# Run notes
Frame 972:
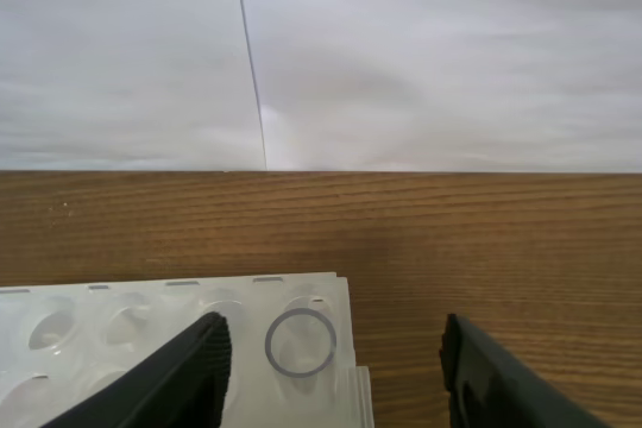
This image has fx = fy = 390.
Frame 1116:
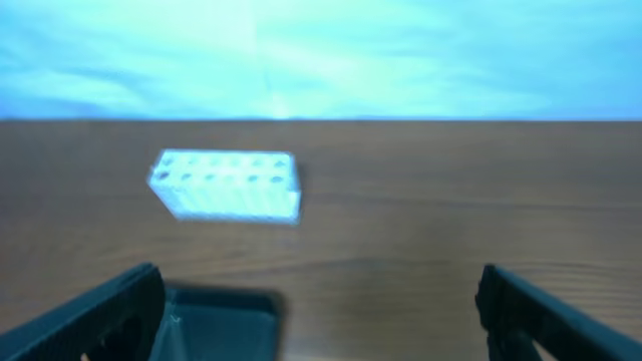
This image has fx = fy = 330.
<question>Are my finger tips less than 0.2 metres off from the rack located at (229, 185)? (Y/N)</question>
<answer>N</answer>
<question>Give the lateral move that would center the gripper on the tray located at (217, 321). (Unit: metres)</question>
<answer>left 0.125</answer>
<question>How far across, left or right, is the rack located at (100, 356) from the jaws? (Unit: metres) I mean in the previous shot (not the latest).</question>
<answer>left 0.080</answer>
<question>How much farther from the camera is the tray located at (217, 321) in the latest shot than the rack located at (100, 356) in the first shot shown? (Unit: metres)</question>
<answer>0.258</answer>
